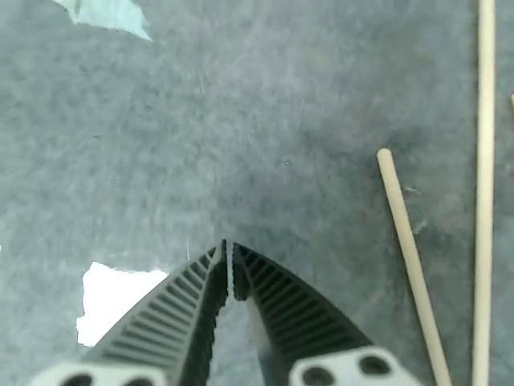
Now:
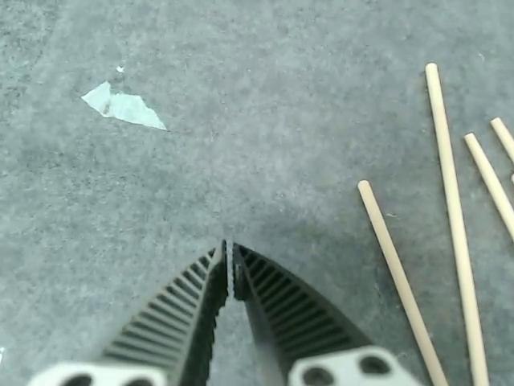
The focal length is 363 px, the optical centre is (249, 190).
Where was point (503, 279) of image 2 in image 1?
out of view
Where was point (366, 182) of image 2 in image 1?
[387, 150]
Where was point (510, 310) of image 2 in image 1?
out of view
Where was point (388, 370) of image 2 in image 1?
on the gripper
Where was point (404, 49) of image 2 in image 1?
out of view
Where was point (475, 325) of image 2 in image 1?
[484, 309]
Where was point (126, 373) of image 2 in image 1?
on the gripper
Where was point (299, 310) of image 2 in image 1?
on the gripper
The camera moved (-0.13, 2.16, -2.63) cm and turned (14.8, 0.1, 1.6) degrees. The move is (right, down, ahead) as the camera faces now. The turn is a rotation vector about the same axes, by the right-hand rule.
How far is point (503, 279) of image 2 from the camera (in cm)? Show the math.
Match in image 1: out of view, so can't triangulate
Depth by eye ≈ 15.4 cm
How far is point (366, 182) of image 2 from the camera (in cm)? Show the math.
Match in image 1: (387, 150)
Lens distortion: small
Without the rotation = (387, 150) rotated by (-14.8, -0.1, -1.6) degrees = (387, 240)
Shift in y = 240 - 182 = 58 px
Pixels from centre = 240 - 190 = 50 px
Depth = (focal length · move down - pixels from centre · move ahead) / shift = (363 · 2.16 - 50 · (-2.63)) / 58 = (784.08 - (-131.5)) / 58 = 915.58 / 58 = 15.8 cm
